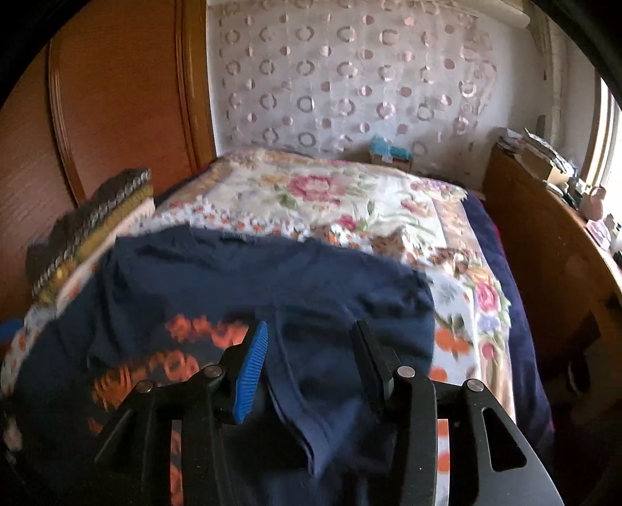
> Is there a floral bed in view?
Yes.
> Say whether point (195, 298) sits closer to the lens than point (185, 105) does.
Yes.
